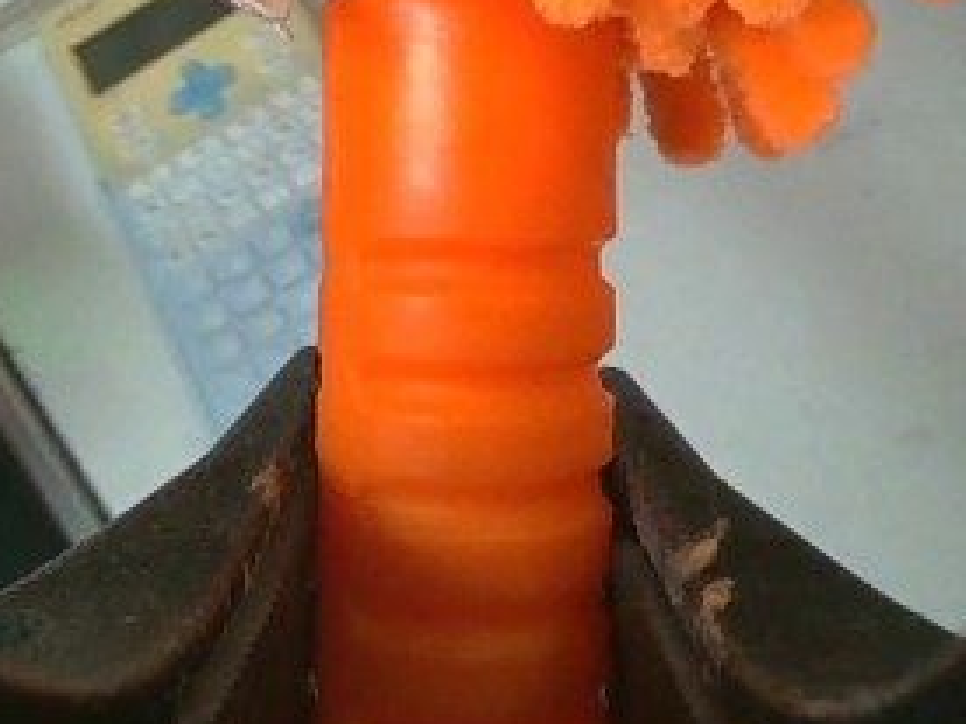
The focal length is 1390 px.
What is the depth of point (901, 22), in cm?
37.8
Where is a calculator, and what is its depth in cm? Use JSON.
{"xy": [190, 92], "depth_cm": 40.5}
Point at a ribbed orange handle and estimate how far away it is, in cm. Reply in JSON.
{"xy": [470, 110], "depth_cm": 10.1}
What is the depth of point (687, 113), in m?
0.122
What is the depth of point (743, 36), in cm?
11.1
